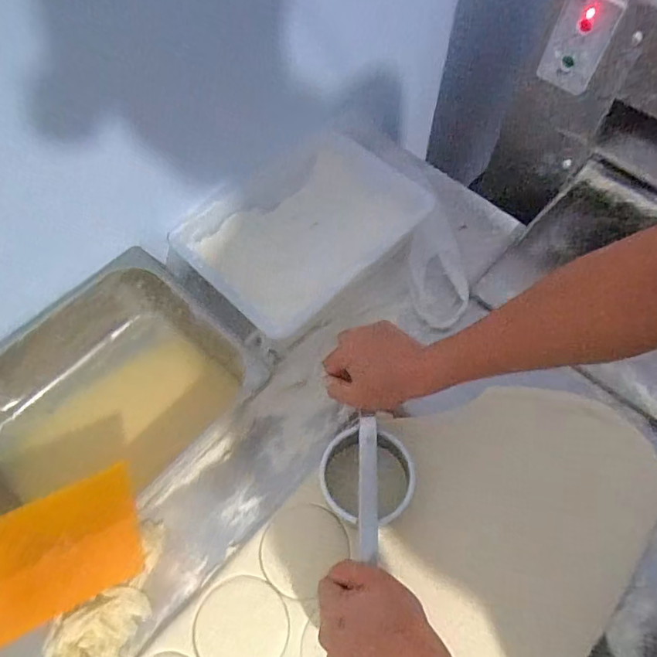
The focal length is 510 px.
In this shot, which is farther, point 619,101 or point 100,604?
point 619,101

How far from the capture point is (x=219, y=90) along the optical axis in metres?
0.688

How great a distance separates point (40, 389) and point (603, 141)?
932 millimetres

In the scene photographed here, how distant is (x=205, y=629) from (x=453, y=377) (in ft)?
1.244

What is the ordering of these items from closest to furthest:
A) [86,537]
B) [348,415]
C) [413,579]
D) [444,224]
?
[86,537] → [413,579] → [348,415] → [444,224]

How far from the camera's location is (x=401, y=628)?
0.434m

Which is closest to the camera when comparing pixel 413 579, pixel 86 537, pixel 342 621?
pixel 342 621

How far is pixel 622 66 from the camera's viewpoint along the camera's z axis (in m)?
0.657

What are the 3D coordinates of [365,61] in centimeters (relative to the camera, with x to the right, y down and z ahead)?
(6.0, -42.5, 81.3)

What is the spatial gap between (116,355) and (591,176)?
0.805m

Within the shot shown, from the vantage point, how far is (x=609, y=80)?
2.238 feet

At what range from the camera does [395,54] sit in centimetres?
81.4

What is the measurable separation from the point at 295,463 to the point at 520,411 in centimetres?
29.9

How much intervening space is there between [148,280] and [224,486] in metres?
0.294

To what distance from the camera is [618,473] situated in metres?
0.643

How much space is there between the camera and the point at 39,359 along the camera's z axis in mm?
655

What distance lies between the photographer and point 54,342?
661mm

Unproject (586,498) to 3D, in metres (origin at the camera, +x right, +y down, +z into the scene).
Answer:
(0.323, 0.214, 0.640)

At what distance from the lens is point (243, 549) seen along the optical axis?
1.926 ft

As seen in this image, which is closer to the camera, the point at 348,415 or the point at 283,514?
the point at 283,514

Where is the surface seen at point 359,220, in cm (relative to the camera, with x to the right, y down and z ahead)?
(4.5, -16.0, 75.8)

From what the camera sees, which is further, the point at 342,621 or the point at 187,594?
the point at 187,594

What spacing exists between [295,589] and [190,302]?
358 millimetres
